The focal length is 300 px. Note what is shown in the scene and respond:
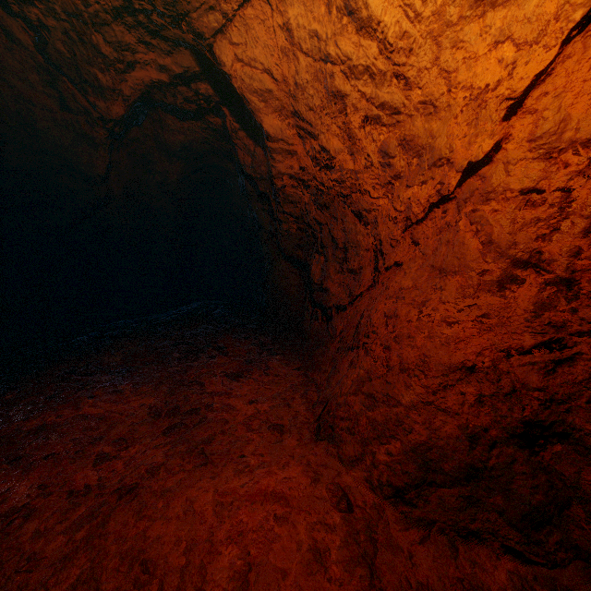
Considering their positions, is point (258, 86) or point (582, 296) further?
point (258, 86)

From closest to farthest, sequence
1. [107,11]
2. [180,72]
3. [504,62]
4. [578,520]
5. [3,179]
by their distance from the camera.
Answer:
[578,520], [504,62], [107,11], [180,72], [3,179]

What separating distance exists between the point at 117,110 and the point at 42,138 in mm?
1271

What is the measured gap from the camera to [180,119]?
4684 millimetres

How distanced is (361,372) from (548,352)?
1.08 metres

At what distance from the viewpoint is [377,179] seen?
9.81ft

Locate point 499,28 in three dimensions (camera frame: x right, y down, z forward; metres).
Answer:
(1.21, -1.59, 1.76)

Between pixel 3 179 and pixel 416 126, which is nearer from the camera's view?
pixel 416 126

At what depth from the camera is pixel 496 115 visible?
1.77 meters

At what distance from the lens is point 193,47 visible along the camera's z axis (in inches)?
143

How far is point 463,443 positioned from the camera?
5.05 feet

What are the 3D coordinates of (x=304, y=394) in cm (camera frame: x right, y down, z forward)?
(8, 92, 273)

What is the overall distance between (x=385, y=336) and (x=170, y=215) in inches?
190

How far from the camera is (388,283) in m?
2.60

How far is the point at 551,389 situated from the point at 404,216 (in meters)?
1.67

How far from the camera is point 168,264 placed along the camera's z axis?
18.7 feet

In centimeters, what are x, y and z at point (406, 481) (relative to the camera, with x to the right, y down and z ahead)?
(59, 99, 158)

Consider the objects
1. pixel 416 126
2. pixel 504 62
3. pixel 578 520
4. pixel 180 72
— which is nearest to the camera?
pixel 578 520

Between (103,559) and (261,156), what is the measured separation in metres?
4.72

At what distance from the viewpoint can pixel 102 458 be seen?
2055 millimetres

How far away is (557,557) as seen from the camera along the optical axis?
4.33 ft

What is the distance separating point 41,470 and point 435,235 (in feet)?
10.4

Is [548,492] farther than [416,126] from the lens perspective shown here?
No
